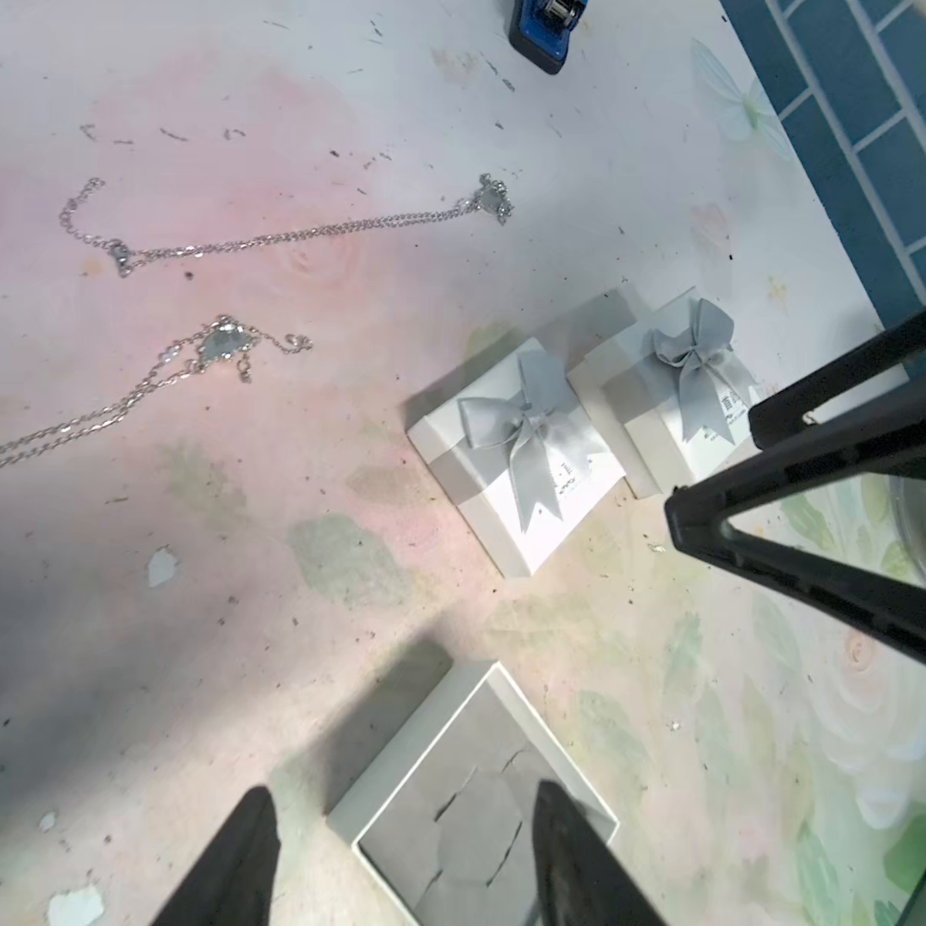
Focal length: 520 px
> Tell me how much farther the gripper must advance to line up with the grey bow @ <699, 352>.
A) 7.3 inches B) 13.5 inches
A
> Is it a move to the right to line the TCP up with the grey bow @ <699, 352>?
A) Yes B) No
A
